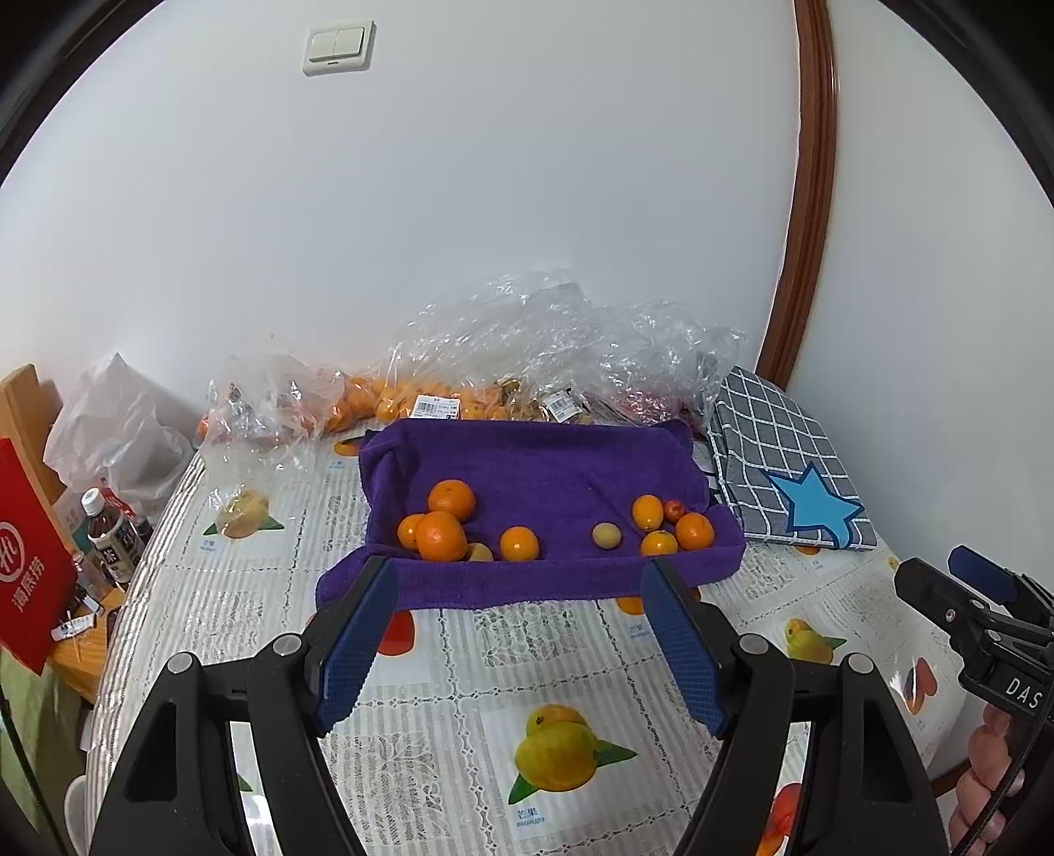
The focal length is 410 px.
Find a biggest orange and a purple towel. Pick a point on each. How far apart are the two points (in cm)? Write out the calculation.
Biggest orange: at (441, 536), depth ≈ 30.2 cm
Purple towel: at (554, 479), depth ≈ 43.6 cm
Offset across the image ≈ 10.4 cm
Depth offset = 43.6 − 30.2 = 13.4 cm
Total distance = √(offset across the image² + depth offset²) = √(10.4² + 13.4²) = 17.0 cm
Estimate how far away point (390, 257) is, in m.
0.48
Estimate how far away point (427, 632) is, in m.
0.27
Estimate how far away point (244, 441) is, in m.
0.35
